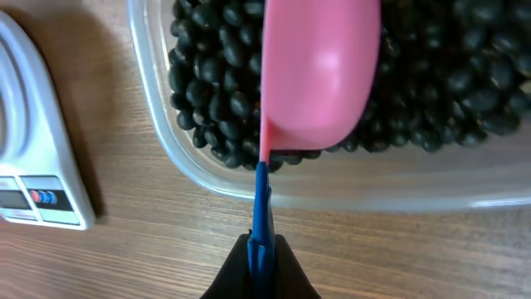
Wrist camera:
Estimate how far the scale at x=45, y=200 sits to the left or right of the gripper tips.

22.0 centimetres left

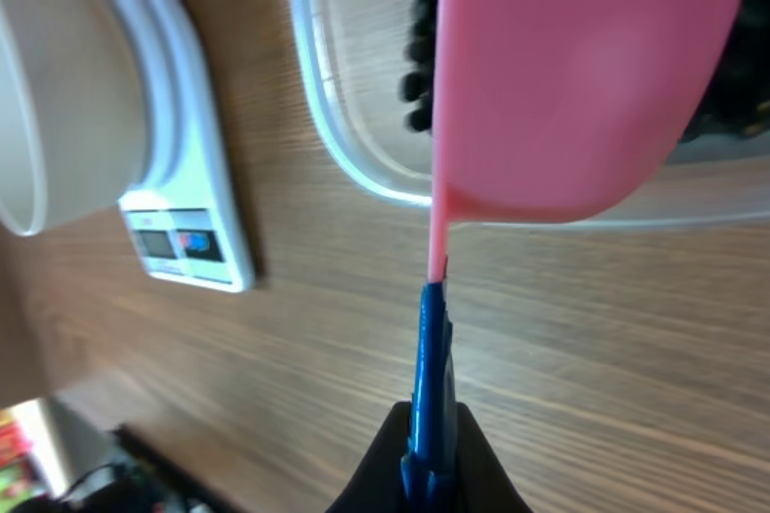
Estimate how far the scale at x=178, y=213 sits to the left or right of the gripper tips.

18.2 centimetres left

